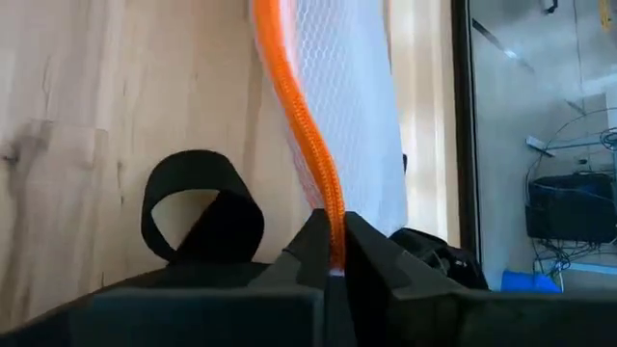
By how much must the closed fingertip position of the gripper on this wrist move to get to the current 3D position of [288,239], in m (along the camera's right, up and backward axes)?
(-0.025, -0.035, -0.142)

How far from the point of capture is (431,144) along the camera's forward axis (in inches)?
15.40

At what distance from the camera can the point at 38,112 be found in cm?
16.4

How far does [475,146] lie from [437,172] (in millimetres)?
85

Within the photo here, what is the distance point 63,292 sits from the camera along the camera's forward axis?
0.533 feet

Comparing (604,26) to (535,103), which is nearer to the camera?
(535,103)

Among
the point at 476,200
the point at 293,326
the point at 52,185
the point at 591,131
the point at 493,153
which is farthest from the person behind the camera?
the point at 591,131

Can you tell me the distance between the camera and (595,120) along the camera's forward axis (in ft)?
11.722

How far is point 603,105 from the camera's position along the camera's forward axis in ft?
12.388

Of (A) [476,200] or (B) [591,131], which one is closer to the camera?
(A) [476,200]

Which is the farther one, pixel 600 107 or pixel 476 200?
pixel 600 107

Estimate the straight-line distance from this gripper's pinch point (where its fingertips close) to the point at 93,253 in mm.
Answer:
146

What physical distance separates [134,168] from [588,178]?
10.498 ft

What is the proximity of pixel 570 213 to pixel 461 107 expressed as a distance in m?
2.695

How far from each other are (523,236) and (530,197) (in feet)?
1.186

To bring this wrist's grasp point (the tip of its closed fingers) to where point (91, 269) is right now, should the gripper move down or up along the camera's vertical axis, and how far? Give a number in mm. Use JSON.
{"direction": "down", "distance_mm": 35}

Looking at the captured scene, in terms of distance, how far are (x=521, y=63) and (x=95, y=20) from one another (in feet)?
11.405

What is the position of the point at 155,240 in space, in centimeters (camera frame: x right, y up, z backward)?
(-9.3, -4.2, -19.1)

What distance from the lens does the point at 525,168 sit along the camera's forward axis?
2.638 metres

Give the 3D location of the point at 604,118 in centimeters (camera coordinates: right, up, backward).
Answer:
(358.9, 65.5, -371.0)

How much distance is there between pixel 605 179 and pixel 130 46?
3197mm

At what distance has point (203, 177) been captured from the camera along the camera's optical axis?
0.545 feet

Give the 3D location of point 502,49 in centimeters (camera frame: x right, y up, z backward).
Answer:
(165.3, 103.6, -259.8)

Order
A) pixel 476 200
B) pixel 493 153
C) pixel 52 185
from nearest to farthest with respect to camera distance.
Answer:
pixel 52 185, pixel 476 200, pixel 493 153

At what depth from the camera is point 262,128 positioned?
24.7cm

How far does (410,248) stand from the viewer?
24.8cm

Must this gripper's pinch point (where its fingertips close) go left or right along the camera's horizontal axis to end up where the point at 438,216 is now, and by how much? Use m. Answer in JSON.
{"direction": "right", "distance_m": 0.152}
